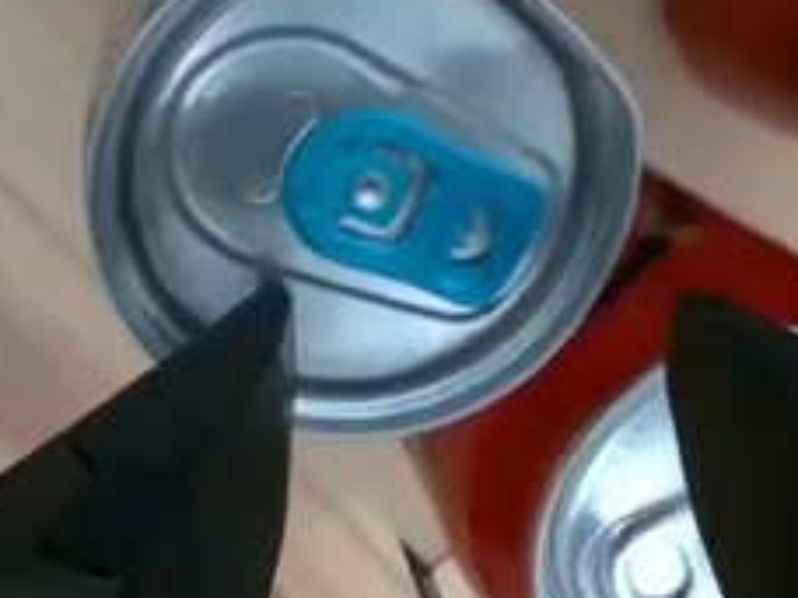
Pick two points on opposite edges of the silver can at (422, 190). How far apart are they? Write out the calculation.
Physical size ≈ 5.6 cm
Edge pixels: (112, 66), (609, 265)
Apparent size = √((609 − 112)² + (265 − 66)²) = 535 px
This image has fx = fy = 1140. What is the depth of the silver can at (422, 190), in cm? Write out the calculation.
Depth = focal length × physical size ÷ apparent size = 1140 × 5.6 ÷ 535 = 11.9 cm
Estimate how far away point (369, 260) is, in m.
0.11
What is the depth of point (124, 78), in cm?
11.3
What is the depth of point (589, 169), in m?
0.12
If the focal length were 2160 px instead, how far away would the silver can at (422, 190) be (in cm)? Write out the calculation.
Depth = focal length × physical size ÷ apparent size = 2160 × 5.6 ÷ 535 = 22.6 cm
